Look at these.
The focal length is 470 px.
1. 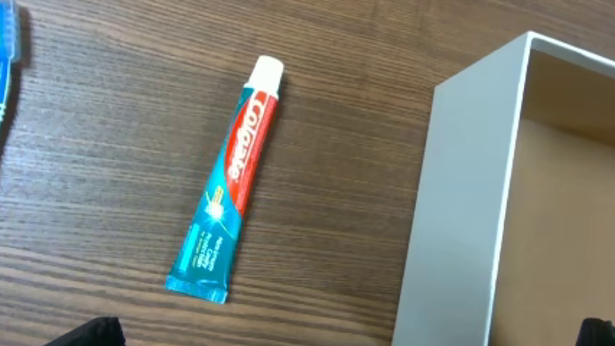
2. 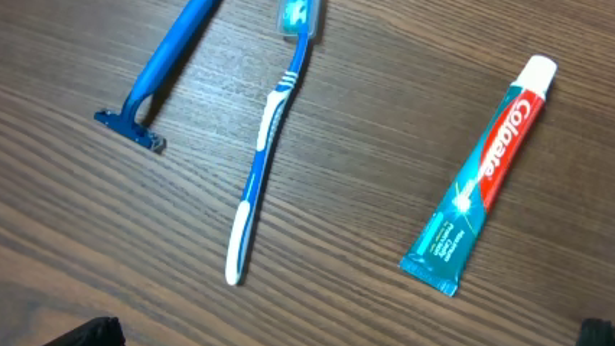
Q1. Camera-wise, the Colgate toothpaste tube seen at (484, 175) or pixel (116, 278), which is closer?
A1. the Colgate toothpaste tube seen at (484, 175)

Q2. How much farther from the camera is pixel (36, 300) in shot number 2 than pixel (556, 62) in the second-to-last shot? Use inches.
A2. 2.3 inches

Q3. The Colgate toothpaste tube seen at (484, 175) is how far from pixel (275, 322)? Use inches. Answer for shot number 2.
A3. about 5.8 inches

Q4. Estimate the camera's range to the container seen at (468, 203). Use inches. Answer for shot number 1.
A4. about 9.3 inches

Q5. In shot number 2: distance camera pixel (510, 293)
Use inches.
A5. about 10.2 inches

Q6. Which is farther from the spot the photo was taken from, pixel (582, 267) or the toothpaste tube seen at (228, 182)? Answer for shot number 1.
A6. pixel (582, 267)

